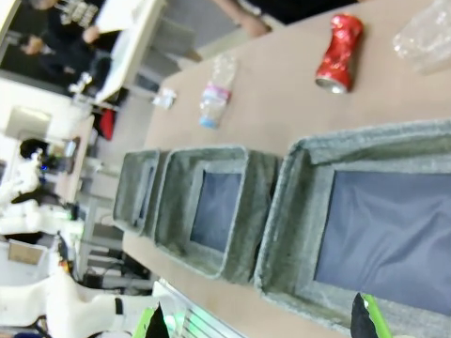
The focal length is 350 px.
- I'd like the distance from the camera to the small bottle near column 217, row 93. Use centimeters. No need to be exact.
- Maybe 73 cm.
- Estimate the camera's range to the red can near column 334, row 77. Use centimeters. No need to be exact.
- Depth: 46 cm.
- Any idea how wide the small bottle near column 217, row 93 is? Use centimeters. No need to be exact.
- Something like 6 cm.
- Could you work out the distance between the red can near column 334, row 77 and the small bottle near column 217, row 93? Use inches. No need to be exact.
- About 13 in apart.
